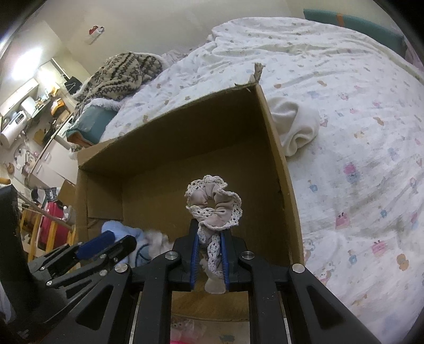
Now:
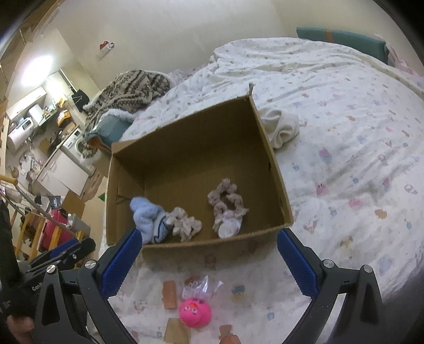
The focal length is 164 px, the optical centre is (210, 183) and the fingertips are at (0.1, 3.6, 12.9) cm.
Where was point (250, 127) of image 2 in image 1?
[256, 126]
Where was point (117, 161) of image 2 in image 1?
[84, 174]
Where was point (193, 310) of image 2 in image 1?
out of view
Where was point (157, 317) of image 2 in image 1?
out of view
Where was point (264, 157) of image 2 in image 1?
[273, 169]
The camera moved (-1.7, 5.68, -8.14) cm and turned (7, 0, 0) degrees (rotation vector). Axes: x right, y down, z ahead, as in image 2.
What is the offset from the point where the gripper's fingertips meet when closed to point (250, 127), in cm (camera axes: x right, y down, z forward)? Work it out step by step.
Match in image 1: (256, 126)
Lens distortion: too large to triangulate
Depth by eye ~ 26.5 cm
Right of the camera ~ 6.8 cm
Down from the camera ~ -9.7 cm
Offset = (right, down, depth) - fingertips = (6.8, -9.7, 26.5) - (0.1, 3.6, 12.9) = (6.7, -13.3, 13.6) cm
Is that point where the fingertips would close? no
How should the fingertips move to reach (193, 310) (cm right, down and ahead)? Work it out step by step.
Match in image 1: out of view, so can't triangulate
Depth by eye ~ 15.4 cm
Right of the camera ~ -2.1 cm
Down from the camera ~ 15.5 cm
Offset = (right, down, depth) - fingertips = (-2.1, 15.5, 15.4) - (0.1, 3.6, 12.9) = (-2.2, 11.9, 2.5) cm
Is that point where the fingertips would close? no
